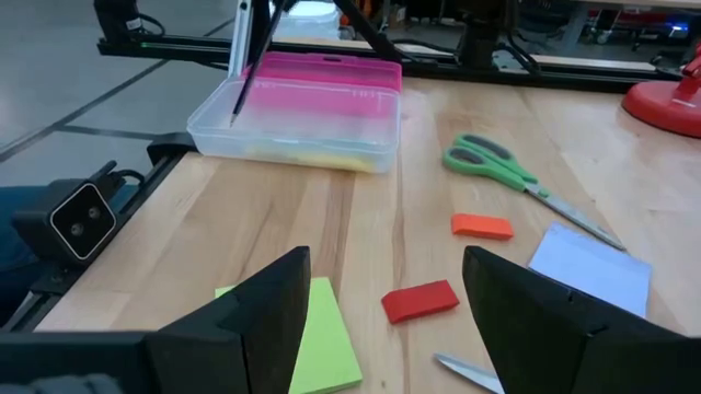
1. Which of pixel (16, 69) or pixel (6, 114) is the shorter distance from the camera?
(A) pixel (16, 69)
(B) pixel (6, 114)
(B)
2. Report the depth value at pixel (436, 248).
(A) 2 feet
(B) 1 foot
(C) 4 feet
(B)
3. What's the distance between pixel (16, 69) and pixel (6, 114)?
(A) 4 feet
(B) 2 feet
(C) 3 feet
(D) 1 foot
(C)
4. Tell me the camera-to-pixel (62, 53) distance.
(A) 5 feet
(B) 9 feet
(B)
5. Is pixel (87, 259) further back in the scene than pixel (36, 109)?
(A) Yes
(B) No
(B)
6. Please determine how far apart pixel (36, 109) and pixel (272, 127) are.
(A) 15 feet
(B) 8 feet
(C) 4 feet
(B)
